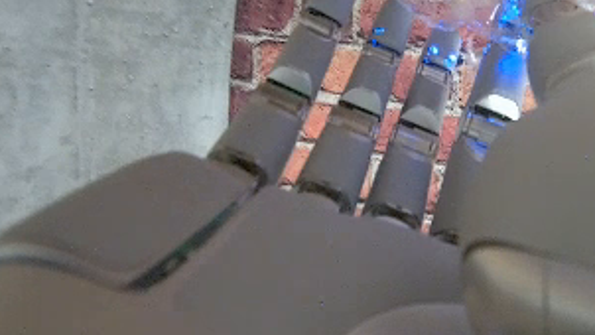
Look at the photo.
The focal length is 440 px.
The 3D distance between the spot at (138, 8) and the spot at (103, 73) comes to 9.2 centimeters.
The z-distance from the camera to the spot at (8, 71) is 56.3 centimeters.
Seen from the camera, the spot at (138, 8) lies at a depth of 65.8 centimeters.
